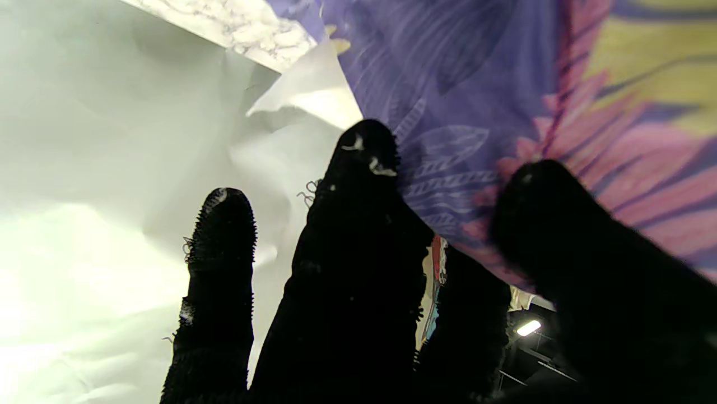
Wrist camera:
Measured in 3D, the distance from the surface at (115, 141) to the surface at (93, 113) is 4.1 centimetres.
Measured in 3D, the distance from the surface at (164, 178) to the surface at (69, 241) is 14.2 centimetres.
Measured in 3D, the distance from the surface at (264, 265) to the surface at (155, 56) is 44.2 centimetres.
Of the surface at (264, 265) and the surface at (69, 241), the one nearer the lens is the surface at (69, 241).
From the look of it, the surface at (155, 56) is 43.6 centimetres from the camera.
Between the surface at (164, 178) and the surface at (273, 50), the more distant from the lens is the surface at (164, 178).
The distance between the camera and the surface at (115, 141) comes out to 41.1 centimetres.
